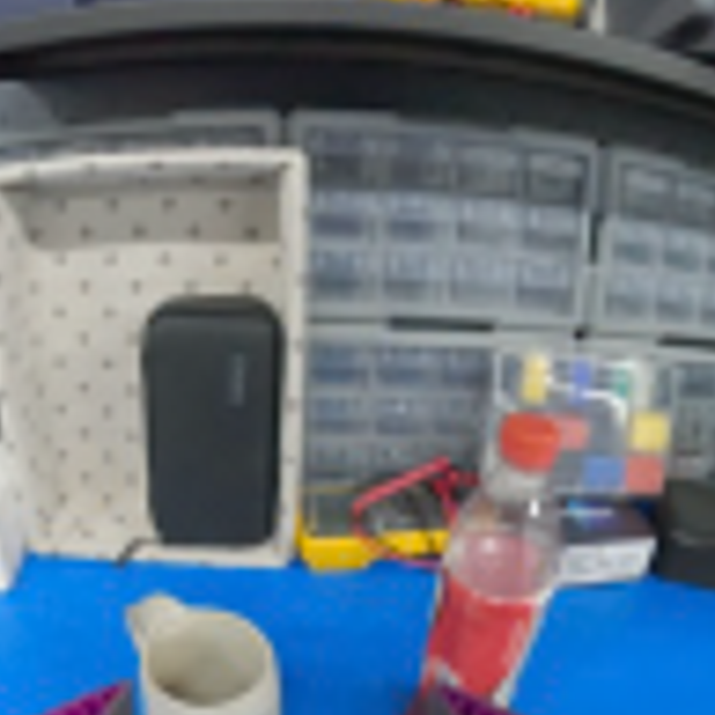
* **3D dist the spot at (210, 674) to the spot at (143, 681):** 7.1 cm
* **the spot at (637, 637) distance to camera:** 47.3 cm
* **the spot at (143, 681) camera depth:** 28.5 cm
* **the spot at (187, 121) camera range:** 49.7 cm
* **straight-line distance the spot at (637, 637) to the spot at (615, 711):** 9.2 cm
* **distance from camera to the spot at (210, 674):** 34.8 cm
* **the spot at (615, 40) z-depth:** 37.3 cm
